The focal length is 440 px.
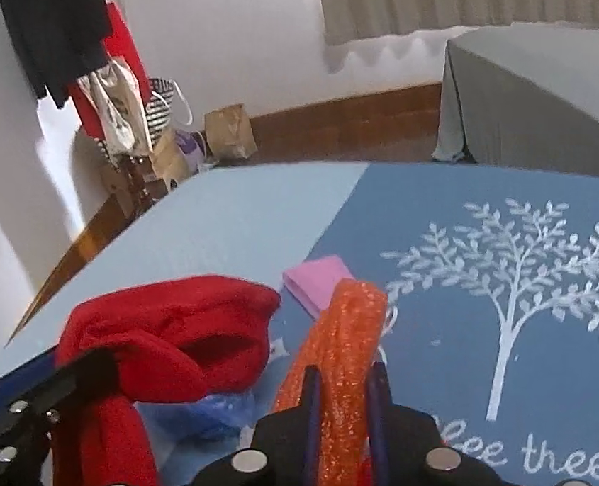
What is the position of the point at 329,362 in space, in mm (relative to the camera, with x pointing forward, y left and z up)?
(123, -9, -34)

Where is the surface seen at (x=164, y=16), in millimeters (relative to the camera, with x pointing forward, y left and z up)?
(1900, 699, 1130)

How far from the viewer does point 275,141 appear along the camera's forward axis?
2.246 meters

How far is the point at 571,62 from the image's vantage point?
89.1 centimetres

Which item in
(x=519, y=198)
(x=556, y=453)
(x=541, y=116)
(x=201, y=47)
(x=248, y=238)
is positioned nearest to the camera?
(x=556, y=453)

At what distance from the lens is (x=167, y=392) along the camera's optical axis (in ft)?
0.500

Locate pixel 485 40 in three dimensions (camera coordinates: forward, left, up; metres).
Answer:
(1.299, -0.624, 0.718)

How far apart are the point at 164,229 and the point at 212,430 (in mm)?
296

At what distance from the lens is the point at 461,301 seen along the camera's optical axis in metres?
0.275

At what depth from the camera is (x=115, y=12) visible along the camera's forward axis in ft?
3.897

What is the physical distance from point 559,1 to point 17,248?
2563 millimetres

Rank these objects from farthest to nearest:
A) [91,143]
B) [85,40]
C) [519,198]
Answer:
[91,143] > [85,40] > [519,198]

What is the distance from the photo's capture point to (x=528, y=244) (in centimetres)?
30.2

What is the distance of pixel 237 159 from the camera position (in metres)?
2.170

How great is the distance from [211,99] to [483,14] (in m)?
1.429

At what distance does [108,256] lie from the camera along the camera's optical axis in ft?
1.536

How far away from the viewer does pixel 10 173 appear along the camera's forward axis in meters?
1.171

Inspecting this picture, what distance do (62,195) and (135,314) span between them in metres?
1.527

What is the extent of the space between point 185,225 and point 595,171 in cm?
72.1

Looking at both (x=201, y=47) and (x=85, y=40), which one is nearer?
(x=85, y=40)

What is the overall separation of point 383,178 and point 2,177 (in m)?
1.247

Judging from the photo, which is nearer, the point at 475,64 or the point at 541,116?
the point at 541,116
